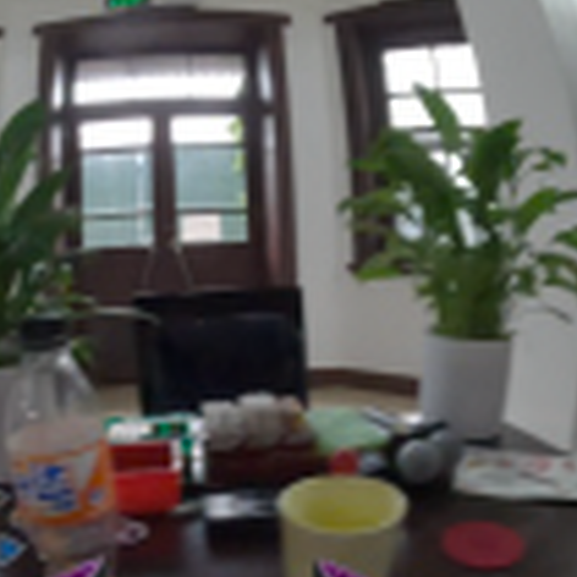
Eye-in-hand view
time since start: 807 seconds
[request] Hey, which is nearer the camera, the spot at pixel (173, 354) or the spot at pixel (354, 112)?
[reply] The spot at pixel (173, 354).
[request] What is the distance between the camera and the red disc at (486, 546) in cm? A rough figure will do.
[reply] About 41cm.
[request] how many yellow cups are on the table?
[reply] just one
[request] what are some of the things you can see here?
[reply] bottle, yellow cup, plants, red box, black chair, door
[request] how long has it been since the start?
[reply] it's been 807 seconds since the start.
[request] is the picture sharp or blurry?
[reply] pretty blurry
